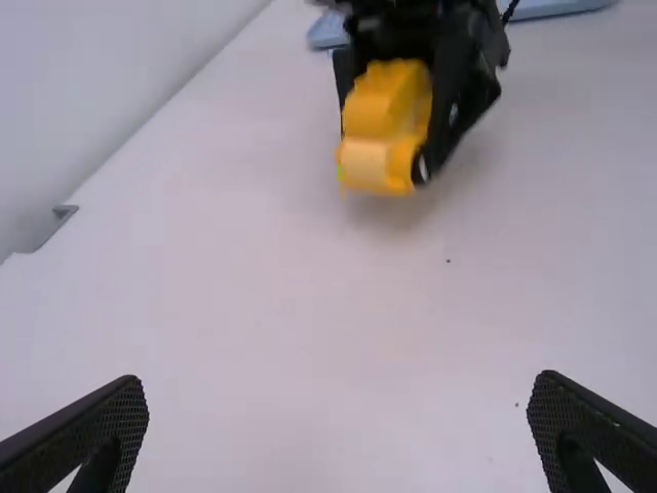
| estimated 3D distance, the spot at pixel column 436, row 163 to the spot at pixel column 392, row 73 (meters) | 0.063 |
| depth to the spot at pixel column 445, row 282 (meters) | 0.239 |
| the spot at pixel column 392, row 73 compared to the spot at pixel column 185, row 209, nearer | spot at pixel column 392, row 73 |
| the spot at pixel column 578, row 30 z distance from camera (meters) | 0.413 |
